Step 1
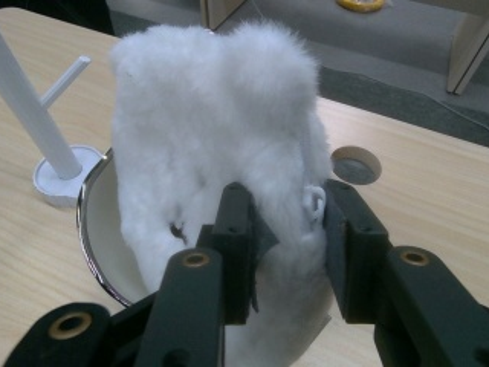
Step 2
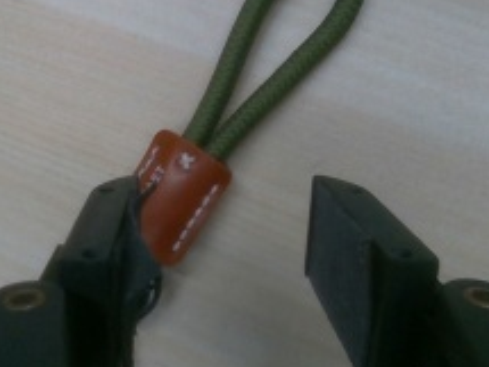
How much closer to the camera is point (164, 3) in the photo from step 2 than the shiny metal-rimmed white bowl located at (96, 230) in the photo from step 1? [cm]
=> 4.2cm.
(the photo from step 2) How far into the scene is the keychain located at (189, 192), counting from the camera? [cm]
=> 13.4cm.
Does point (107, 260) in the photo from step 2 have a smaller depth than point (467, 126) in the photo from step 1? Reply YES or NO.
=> YES.
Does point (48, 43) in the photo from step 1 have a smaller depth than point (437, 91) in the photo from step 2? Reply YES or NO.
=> NO.
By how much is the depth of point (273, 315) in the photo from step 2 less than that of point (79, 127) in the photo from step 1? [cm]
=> 20.0cm.
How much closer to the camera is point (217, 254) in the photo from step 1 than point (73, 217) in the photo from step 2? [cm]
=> 8.0cm.
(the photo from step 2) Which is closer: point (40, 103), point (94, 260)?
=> Point (94, 260).
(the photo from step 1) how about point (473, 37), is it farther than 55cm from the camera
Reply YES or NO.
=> YES.
